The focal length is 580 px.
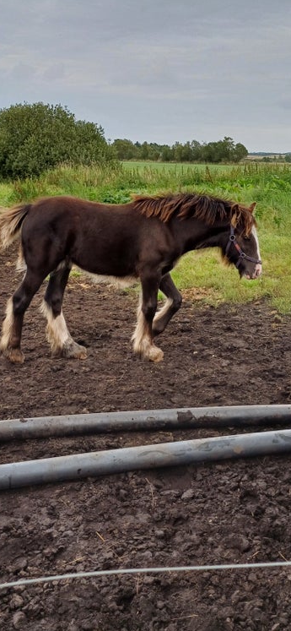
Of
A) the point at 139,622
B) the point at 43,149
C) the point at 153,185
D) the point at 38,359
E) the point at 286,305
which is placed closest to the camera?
the point at 139,622

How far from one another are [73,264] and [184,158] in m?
29.4

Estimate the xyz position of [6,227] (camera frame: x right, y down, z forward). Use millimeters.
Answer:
(-1317, -831, 5466)

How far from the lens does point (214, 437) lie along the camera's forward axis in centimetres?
352

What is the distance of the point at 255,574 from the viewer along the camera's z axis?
105 inches

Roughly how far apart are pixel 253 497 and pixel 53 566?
1.19m

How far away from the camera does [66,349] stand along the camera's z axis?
556cm

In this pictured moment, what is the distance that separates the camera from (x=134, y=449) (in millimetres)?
3379

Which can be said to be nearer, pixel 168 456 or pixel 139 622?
pixel 139 622

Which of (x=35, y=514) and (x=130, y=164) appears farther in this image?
(x=130, y=164)

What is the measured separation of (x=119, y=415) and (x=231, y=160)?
92.9 feet

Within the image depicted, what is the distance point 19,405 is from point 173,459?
1575 mm

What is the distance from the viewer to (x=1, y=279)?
29.5 ft

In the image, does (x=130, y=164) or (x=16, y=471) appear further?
(x=130, y=164)

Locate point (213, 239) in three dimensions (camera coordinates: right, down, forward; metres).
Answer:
(0.66, -0.74, 5.66)

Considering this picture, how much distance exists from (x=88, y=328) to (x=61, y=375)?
1.46 metres

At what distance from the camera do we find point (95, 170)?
19.8m

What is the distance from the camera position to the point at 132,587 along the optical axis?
8.45 ft

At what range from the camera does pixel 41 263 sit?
532cm

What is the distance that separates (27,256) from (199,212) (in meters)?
1.67

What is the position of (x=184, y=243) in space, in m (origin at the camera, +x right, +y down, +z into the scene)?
(0.37, -0.68, 5.51)

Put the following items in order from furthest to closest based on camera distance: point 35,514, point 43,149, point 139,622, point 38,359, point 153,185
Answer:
point 43,149
point 153,185
point 38,359
point 35,514
point 139,622

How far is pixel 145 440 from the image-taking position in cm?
388
